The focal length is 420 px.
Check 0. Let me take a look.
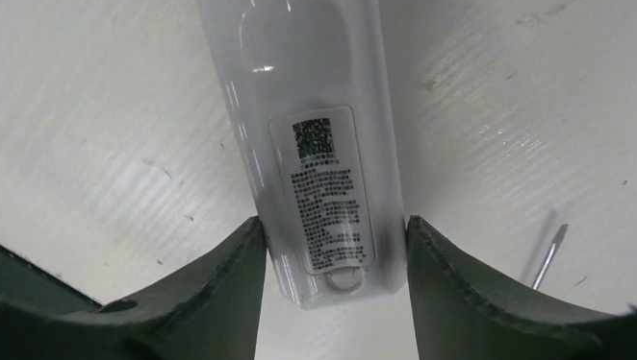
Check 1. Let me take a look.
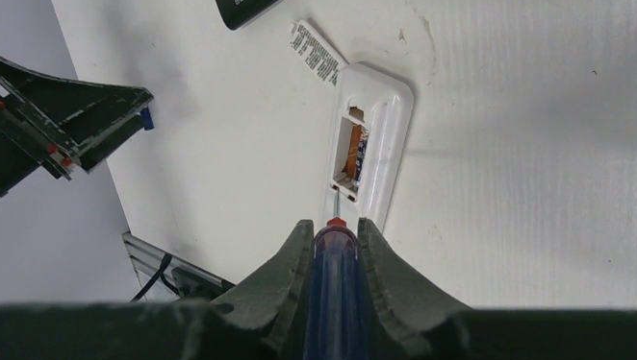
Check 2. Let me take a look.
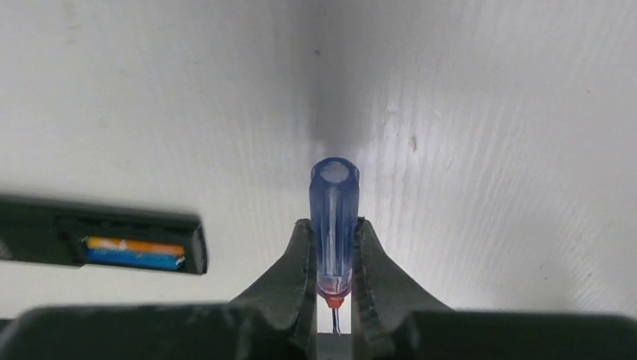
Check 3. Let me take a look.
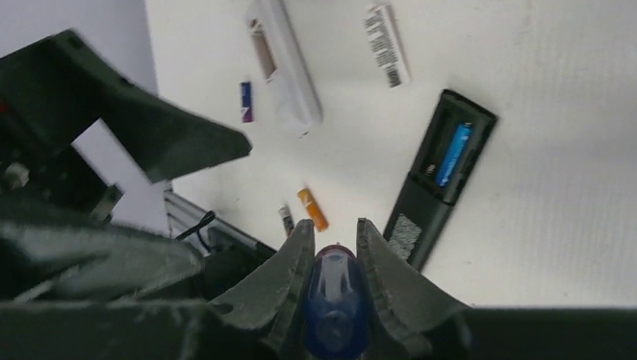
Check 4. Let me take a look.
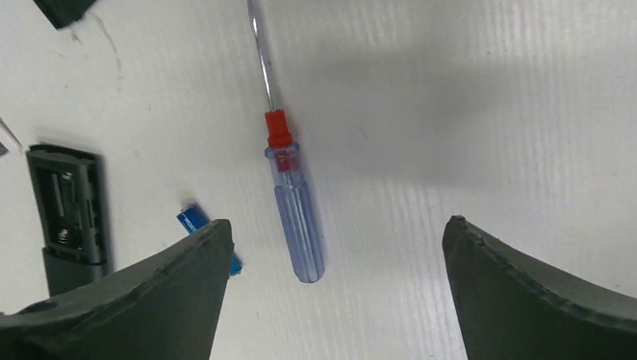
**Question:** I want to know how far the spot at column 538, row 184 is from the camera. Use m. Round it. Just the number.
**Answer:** 0.17

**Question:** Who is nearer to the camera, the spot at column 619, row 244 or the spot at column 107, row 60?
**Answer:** spot at column 619, row 244

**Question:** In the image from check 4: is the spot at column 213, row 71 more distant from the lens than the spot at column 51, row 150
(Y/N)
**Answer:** N.

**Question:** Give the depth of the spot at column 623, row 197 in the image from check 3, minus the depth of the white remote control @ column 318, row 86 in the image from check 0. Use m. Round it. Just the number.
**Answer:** 0.07

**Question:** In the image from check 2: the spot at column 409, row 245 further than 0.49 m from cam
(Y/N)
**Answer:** N.

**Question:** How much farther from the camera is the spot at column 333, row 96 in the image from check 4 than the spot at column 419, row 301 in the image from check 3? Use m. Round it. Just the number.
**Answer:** 0.10

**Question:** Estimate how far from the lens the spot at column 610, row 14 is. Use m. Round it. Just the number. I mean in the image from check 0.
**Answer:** 0.12

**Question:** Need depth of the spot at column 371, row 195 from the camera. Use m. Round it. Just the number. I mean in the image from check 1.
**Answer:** 0.25

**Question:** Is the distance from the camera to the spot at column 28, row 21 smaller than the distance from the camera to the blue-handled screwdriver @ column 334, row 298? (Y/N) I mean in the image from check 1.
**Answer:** N.

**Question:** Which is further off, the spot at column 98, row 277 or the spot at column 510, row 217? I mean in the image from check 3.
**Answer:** spot at column 510, row 217

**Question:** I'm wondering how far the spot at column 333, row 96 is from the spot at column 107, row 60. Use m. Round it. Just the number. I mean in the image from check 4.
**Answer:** 0.11

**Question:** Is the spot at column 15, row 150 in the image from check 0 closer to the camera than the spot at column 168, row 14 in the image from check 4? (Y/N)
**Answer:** Y.

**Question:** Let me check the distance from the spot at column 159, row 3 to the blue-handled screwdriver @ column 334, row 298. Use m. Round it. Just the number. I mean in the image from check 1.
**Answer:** 0.39

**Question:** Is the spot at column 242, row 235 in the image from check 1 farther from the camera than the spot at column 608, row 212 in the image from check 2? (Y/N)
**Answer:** Y.

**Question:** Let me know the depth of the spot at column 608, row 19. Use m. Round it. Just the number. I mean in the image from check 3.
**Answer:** 0.18

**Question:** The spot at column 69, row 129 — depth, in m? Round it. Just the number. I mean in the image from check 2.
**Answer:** 0.16

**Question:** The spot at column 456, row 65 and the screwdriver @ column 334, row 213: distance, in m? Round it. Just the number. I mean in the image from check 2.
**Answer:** 0.06

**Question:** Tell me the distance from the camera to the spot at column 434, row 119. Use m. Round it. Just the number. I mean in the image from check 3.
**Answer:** 0.25

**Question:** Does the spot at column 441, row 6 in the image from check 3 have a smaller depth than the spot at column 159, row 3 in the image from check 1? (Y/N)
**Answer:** Y.

